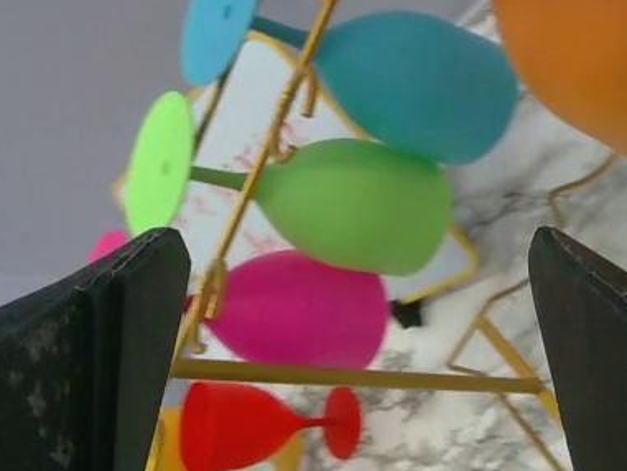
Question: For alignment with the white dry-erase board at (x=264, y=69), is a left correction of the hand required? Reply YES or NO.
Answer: YES.

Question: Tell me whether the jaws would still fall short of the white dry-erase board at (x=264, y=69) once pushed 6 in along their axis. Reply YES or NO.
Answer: YES.

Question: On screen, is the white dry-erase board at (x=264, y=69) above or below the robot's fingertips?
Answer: Above.

